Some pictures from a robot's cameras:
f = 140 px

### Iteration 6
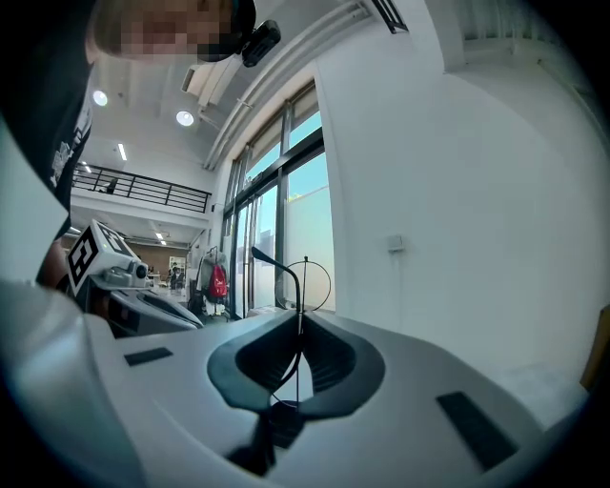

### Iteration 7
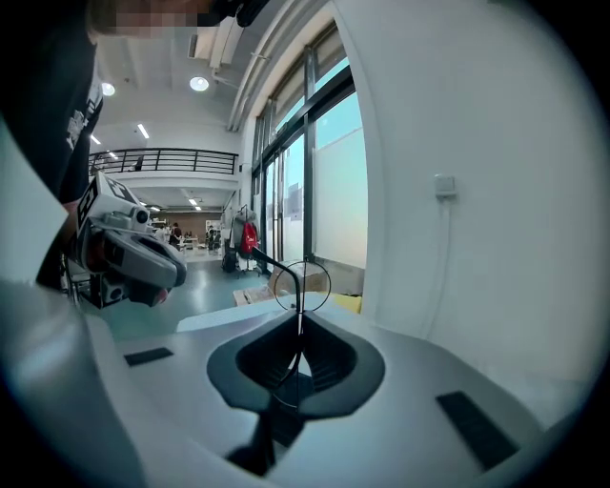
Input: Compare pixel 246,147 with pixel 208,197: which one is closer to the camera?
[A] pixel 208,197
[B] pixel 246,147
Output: B
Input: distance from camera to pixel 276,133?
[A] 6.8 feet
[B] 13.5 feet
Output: A
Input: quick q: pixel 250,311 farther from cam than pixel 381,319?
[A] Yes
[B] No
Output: B
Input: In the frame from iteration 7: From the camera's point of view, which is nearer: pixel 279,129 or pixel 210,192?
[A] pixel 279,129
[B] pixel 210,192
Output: A
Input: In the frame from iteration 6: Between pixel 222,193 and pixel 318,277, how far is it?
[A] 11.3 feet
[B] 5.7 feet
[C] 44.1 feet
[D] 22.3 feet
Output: A
